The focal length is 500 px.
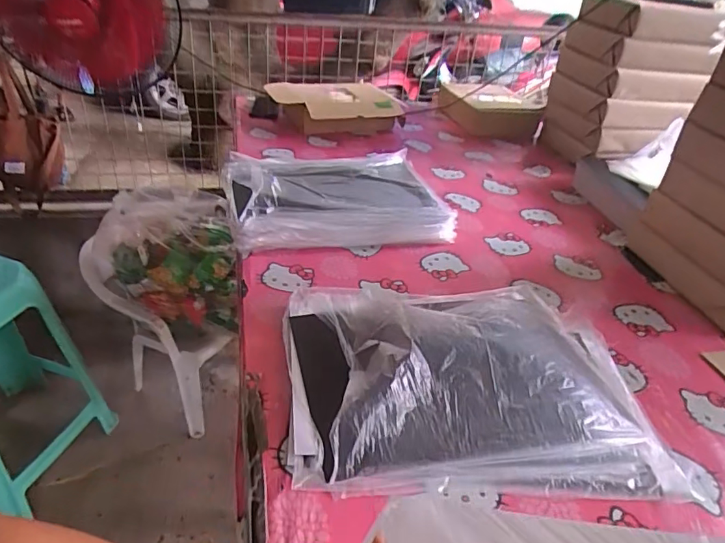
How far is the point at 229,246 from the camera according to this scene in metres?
1.286

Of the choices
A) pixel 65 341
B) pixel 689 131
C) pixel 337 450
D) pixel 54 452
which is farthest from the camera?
pixel 54 452

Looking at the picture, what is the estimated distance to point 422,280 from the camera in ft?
2.702

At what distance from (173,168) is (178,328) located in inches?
30.24

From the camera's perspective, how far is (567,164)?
48.98 inches

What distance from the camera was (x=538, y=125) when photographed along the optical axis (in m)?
1.386

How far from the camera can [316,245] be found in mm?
852

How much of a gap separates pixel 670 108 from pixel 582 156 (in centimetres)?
20.0

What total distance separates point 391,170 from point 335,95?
397 millimetres

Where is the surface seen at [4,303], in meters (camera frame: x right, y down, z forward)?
(-0.806, 0.071, 1.080)

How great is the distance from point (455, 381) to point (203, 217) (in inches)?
38.61

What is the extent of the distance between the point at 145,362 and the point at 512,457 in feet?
4.413

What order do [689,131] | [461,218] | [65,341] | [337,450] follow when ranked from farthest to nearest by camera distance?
[65,341] → [461,218] → [689,131] → [337,450]

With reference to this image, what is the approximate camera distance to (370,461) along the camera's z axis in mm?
492

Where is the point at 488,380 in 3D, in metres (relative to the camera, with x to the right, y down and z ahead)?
(0.140, 0.121, 0.562)

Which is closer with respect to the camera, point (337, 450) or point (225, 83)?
point (337, 450)

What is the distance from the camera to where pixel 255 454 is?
518 mm

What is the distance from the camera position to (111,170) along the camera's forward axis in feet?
5.307

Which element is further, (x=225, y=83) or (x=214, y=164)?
(x=214, y=164)

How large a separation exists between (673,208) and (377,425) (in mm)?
681

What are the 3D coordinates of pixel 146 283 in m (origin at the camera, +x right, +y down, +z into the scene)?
(-0.530, 0.030, 1.196)

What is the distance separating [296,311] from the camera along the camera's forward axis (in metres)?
0.686

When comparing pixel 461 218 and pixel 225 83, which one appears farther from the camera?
pixel 225 83
